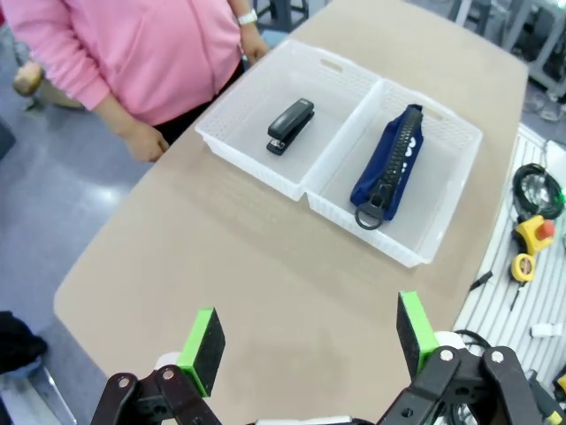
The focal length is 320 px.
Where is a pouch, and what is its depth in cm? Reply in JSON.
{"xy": [389, 166], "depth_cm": 44.2}
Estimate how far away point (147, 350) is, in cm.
44.6
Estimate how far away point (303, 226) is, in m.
0.52
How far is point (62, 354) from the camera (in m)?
1.30
